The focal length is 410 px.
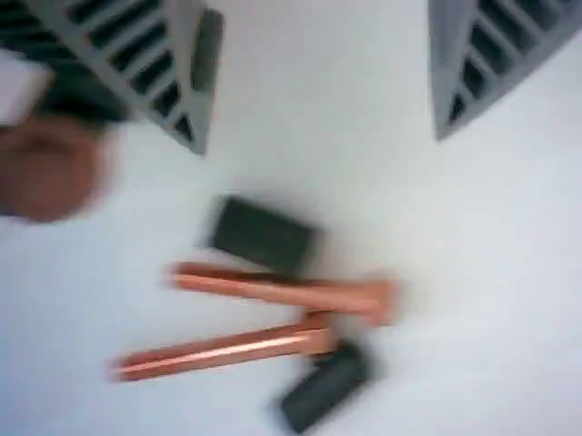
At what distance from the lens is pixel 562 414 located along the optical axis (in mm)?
238

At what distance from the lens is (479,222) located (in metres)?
0.28

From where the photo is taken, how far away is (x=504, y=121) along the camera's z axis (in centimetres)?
30.3

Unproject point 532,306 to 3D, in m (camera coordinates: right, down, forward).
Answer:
(0.153, 0.056, 0.261)

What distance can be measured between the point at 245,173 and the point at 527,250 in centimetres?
19.9

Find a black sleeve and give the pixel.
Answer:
(262,234)

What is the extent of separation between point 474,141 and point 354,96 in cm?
9.3

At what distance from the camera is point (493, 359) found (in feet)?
0.82

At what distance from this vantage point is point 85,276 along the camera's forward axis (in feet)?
0.92

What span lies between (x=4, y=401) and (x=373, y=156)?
28.9 cm

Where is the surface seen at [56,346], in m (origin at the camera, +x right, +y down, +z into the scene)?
(-0.150, 0.083, 0.265)

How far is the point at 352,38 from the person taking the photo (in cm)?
33.0

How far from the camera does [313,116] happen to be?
1.008 feet

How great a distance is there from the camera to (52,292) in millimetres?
278

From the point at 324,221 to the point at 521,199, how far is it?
137mm
